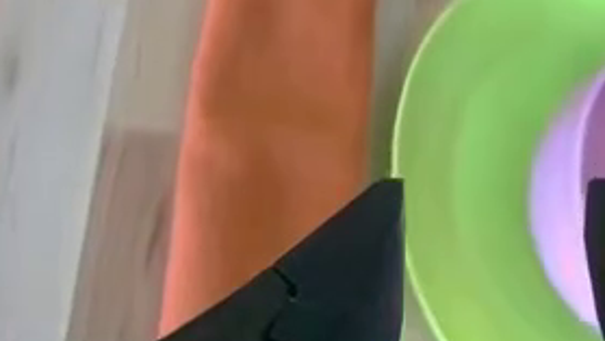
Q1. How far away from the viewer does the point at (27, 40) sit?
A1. Looks like 28.4 cm.

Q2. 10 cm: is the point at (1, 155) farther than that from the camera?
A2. Yes.

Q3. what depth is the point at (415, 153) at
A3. 32.4 cm from the camera.

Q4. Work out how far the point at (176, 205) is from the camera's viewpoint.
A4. 28.3 cm, roughly.

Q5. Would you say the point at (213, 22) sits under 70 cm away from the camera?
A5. Yes.

